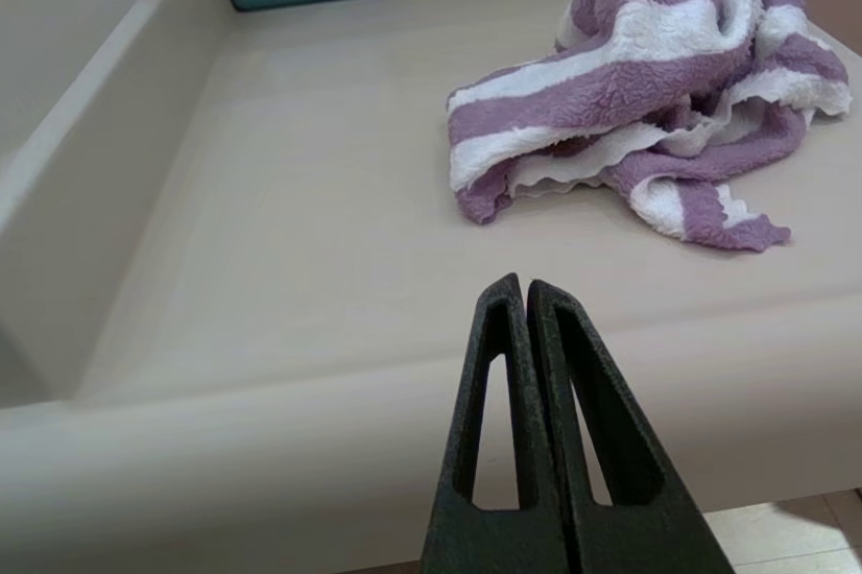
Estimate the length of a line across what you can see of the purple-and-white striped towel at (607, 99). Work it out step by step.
True size ≈ 18.2 cm
Edges: (450, 99), (849, 99)
Size in the image = 849 - 450 = 399 px
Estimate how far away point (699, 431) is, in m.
0.222
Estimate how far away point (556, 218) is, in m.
0.275
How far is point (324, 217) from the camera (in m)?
0.286
